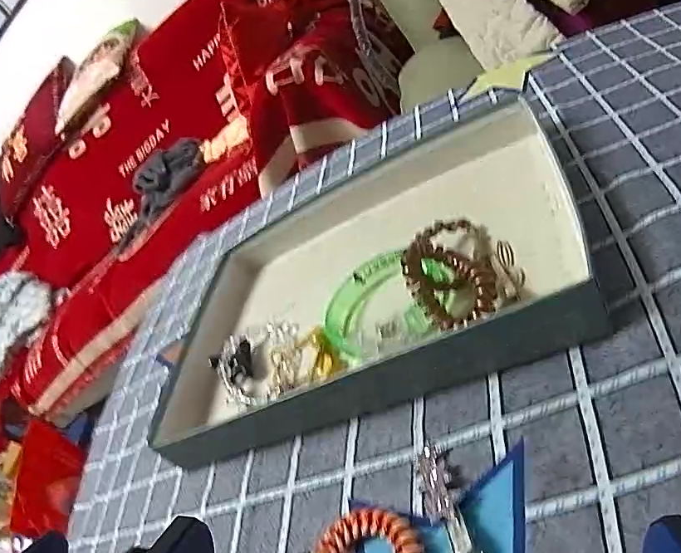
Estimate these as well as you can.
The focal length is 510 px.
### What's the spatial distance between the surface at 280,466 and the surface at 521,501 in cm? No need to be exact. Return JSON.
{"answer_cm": 15}

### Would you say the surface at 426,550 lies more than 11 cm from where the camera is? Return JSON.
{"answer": true}

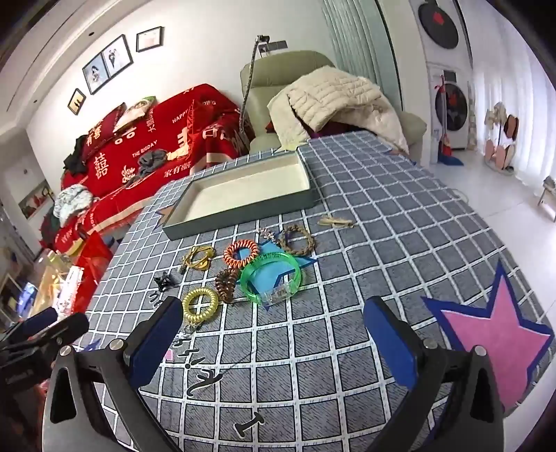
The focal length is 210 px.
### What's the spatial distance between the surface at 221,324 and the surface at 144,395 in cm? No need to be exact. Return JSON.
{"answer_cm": 13}

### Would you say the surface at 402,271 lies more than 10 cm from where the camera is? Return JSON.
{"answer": true}

